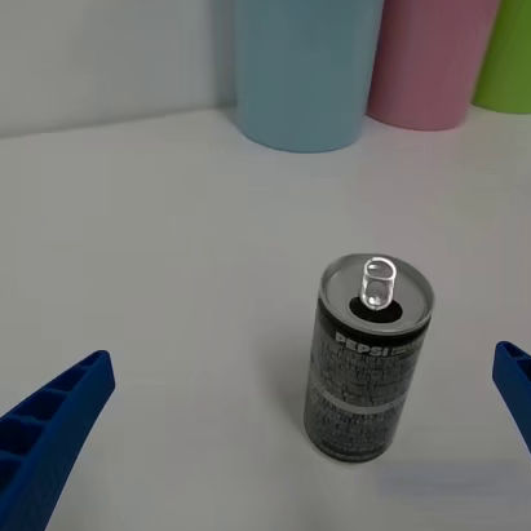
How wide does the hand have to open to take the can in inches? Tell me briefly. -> Around 1.9 inches across.
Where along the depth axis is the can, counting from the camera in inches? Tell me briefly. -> The camera is 8.6 inches from the can.
